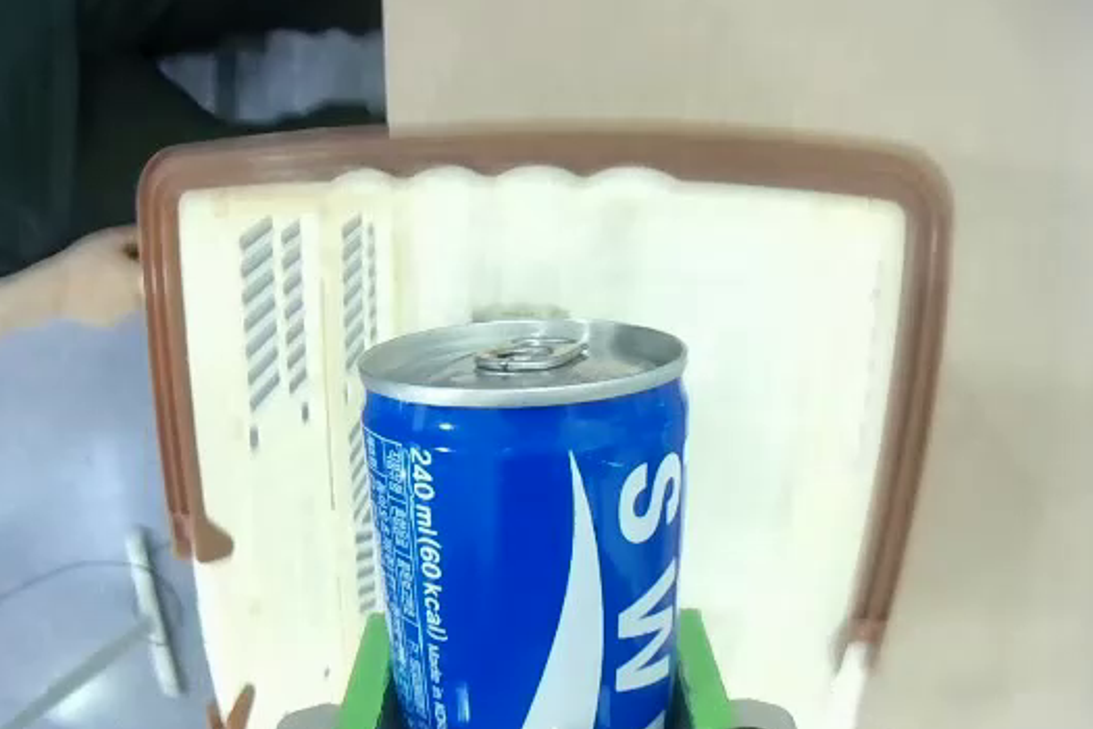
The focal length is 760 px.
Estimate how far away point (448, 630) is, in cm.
10.4
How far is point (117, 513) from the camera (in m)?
1.73
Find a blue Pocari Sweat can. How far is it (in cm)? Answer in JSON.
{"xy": [525, 438], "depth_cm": 9.3}
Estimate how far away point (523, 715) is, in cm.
10.5
